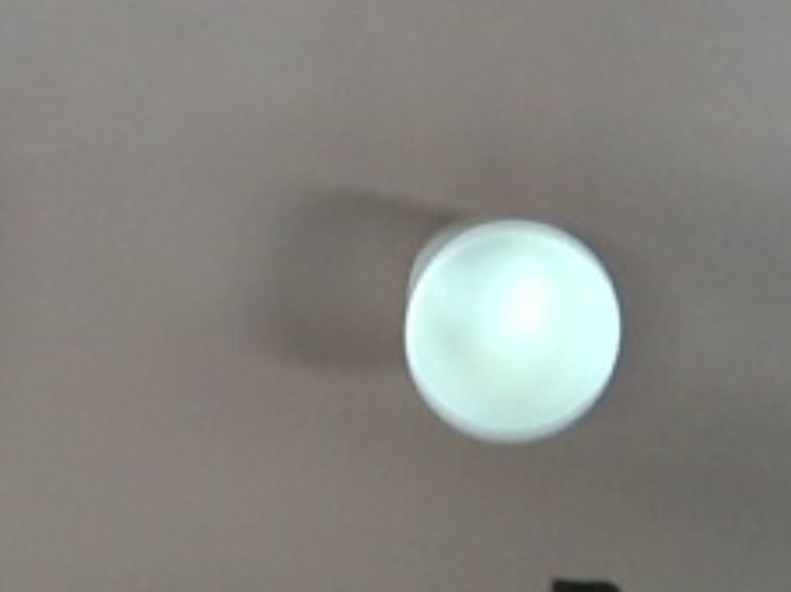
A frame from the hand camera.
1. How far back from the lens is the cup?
about 488mm
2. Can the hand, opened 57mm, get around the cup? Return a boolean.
false
